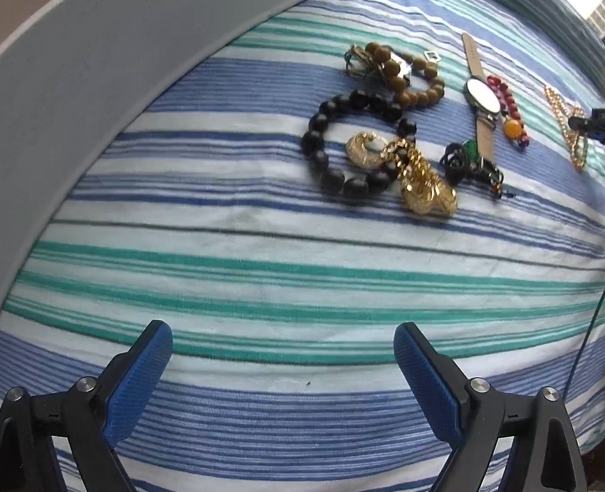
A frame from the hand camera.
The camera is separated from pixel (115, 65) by 10.0 centimeters.
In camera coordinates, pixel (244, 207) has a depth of 13.9 centimeters.
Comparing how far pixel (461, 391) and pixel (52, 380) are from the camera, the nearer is pixel (461, 391).
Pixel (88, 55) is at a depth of 8.0 centimeters.
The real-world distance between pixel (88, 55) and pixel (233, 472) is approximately 21.1 centimeters.
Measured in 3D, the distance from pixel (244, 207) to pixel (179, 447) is 12.6 centimeters.
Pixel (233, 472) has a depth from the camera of 10.8 centimeters.
